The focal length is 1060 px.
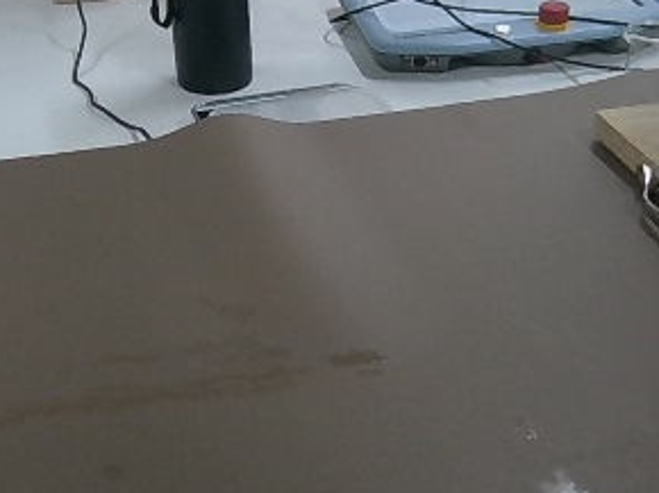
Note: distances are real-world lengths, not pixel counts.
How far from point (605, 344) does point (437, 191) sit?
0.150m

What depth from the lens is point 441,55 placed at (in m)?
0.974

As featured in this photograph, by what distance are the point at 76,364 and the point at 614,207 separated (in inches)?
11.35

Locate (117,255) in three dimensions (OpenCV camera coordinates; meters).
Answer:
(-0.106, 0.004, 0.529)

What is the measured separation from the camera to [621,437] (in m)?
0.411

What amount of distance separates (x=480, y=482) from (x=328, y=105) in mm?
503

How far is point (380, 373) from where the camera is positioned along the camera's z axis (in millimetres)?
447

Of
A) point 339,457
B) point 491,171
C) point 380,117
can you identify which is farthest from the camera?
point 380,117

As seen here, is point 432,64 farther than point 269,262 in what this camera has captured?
Yes

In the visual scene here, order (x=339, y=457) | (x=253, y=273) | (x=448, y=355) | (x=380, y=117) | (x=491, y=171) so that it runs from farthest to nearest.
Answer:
(x=380, y=117), (x=491, y=171), (x=253, y=273), (x=448, y=355), (x=339, y=457)

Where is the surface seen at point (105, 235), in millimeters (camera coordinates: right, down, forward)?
(-115, -6, 546)

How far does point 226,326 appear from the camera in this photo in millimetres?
477

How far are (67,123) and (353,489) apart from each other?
0.599 m

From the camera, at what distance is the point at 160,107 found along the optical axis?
931 mm

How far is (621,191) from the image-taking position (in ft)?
1.881

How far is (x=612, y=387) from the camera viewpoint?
0.436 metres

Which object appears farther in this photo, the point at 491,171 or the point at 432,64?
the point at 432,64

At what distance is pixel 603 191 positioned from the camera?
1.883 ft

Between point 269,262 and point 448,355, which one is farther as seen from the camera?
point 269,262

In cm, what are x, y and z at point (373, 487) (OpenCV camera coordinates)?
(1.6, 8.8, 39.2)

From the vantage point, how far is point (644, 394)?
1.421 feet

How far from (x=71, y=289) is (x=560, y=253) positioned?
238 mm

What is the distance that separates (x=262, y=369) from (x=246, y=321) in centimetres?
3.6
